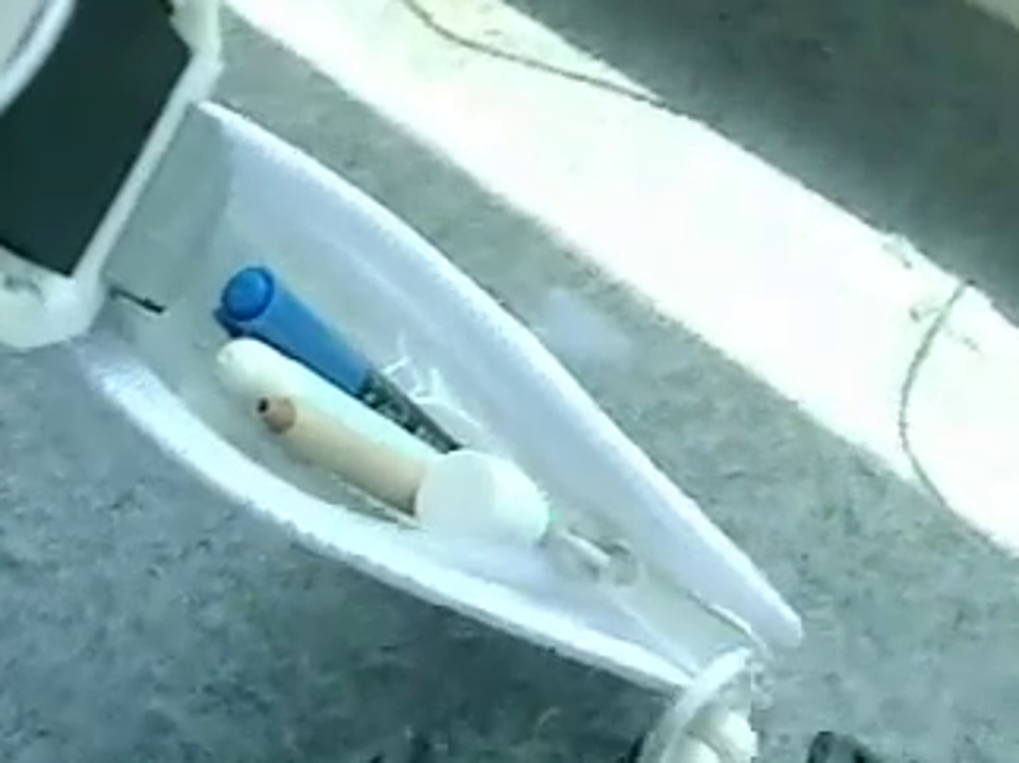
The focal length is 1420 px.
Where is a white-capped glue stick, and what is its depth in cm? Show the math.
Position in the image: (313, 433)
Opposite edges: (256, 403), (418, 488)
Size in pixels = √((418 − 256)² + (488 − 403)²) = 183 px
Actual size ≈ 2.6 cm
Depth = focal length × actual size ÷ size in pixels = 1420 × 2.6 ÷ 183 = 20.2 cm
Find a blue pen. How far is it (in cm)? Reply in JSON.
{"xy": [263, 313], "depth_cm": 20.0}
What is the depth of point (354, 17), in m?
0.476
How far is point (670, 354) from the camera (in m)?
0.420
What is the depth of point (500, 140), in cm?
45.5
